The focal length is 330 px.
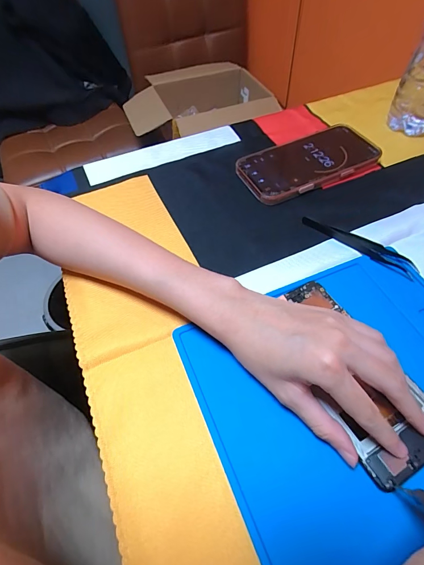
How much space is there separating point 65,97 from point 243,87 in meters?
0.611

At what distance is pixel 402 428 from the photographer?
224mm

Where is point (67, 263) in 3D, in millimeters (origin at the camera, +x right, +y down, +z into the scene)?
(-132, -17, 297)

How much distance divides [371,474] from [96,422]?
0.194 metres

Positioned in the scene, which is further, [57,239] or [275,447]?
[57,239]

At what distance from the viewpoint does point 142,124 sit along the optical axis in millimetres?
887

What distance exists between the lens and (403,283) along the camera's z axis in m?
0.296

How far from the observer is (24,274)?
3.641ft

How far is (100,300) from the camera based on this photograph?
305 millimetres

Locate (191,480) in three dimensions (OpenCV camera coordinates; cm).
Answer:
(-1.4, 13.3, 21.9)

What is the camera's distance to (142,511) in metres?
0.210

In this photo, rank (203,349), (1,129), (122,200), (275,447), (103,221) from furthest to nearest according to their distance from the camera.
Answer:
(1,129)
(122,200)
(103,221)
(203,349)
(275,447)

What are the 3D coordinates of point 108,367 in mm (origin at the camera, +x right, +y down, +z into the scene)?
(-84, 69, 265)

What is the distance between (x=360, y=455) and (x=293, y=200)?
0.257 m

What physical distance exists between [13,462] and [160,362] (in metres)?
0.143

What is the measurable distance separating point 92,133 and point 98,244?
951 mm

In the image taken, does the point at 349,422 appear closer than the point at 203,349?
Yes

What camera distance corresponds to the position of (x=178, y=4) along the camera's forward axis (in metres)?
0.957

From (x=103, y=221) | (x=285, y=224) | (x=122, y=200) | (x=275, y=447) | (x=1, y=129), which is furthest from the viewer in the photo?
(x=1, y=129)

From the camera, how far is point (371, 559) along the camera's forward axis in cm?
18.7

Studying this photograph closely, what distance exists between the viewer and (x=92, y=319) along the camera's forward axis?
291 millimetres

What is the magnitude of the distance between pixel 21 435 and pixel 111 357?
10.9 centimetres

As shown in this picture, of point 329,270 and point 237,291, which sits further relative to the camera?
point 329,270
